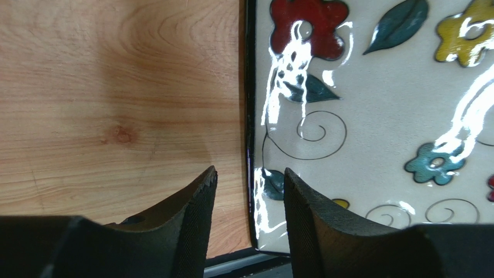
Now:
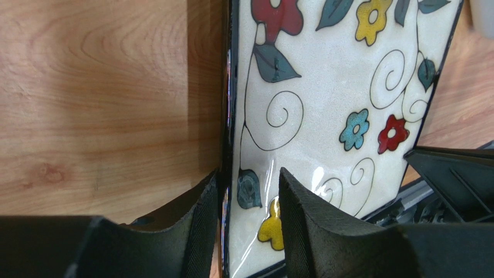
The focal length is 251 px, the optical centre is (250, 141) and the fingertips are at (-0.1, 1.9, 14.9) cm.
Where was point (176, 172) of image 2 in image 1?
[220, 148]
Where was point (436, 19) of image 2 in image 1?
out of view
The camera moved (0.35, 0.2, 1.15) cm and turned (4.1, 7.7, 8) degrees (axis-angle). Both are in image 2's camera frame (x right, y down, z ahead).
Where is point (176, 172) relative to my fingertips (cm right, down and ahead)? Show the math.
Match in image 1: (220, 148)
Lens distortion: small
With the camera's turn undone = (220, 148) rotated by (-4.1, -7.7, -8) degrees = (187, 173)
Disparity in x = 187 - 176 = 11 px
Pixels from centre = 187 - 250 = -63 px
Depth = (focal length × move right - pixels from centre × move ahead) / disparity = (251 × 0.35 - (-63) × 1.15) / 11 = (87.85 - (-72.45)) / 11 = 160.3 / 11 = 14.6 cm
Right of the camera = (x - centre x) × depth / focal length = (176 - 250) × 14.6 / 251 = -4.3 cm
Down from the camera = (y - centre y) × depth / focal length = (172 - 141) × 14.6 / 251 = 1.8 cm
Offset = (right, down, depth) - fingertips = (-4.3, 1.8, 14.6) - (-0.1, 1.9, 14.9) = (-4.2, -0.1, -0.3) cm
If I closed now, would that point be between the fingertips? maybe
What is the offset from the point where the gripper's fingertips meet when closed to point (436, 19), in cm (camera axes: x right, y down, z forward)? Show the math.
Match in image 1: out of view, so can't triangulate
Depth by eye ≈ 18.9 cm
Right of the camera ≈ 14.2 cm
Down from the camera ≈ -9.3 cm
Offset = (right, down, depth) - fingertips = (14.2, -9.3, 18.9) - (-0.1, 1.9, 14.9) = (14.3, -11.2, 4.0) cm
If I closed now, would that point be between the fingertips? no
